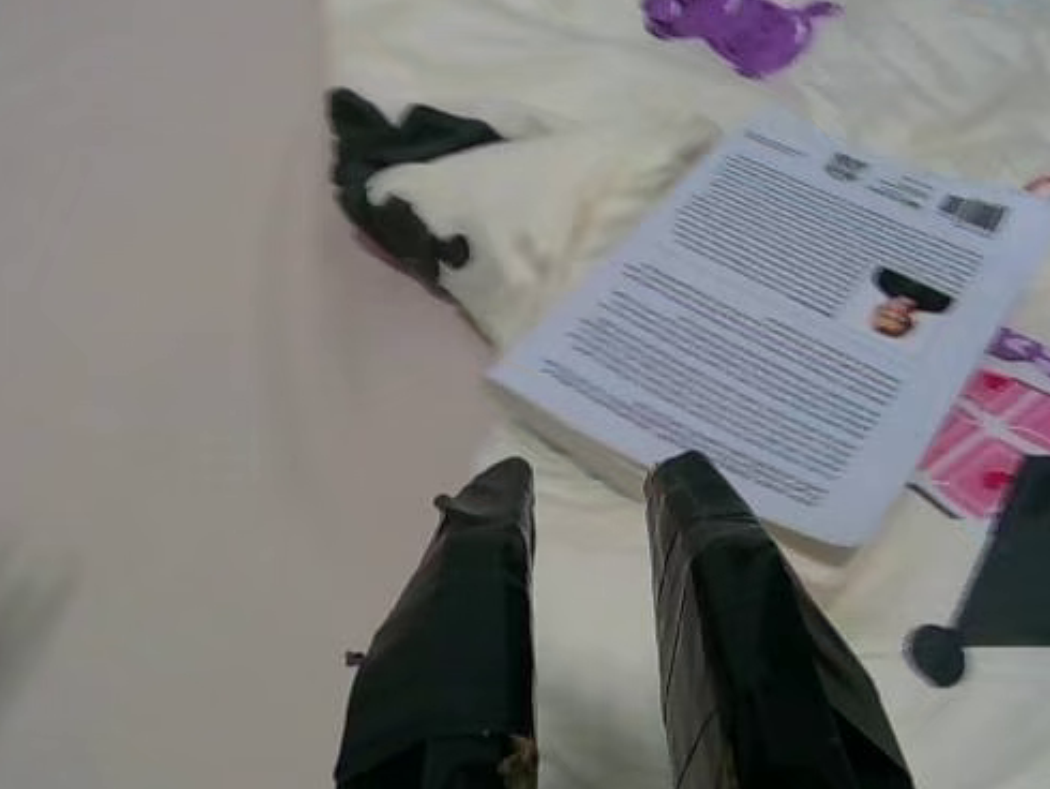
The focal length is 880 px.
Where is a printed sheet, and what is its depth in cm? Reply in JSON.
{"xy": [785, 320], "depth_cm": 32.9}
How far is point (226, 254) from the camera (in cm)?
51.1
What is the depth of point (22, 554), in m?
0.41
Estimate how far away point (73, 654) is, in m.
0.38
